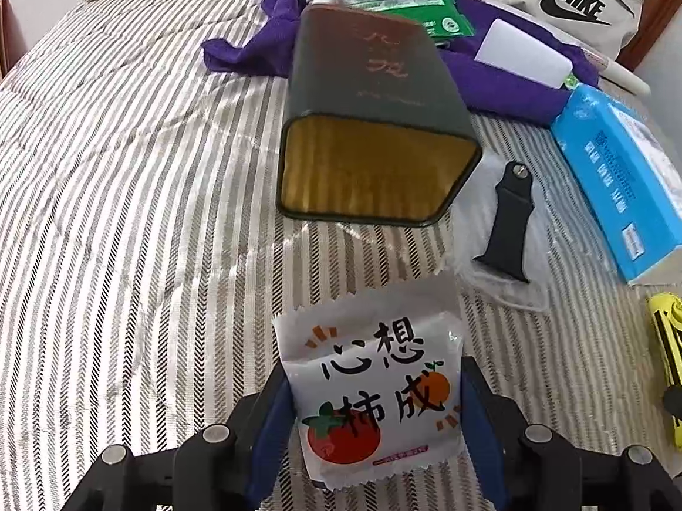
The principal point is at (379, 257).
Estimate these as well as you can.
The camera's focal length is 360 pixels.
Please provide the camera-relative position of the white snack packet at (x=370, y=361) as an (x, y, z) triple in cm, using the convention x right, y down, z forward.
[-0.2, 2.5, 10.0]
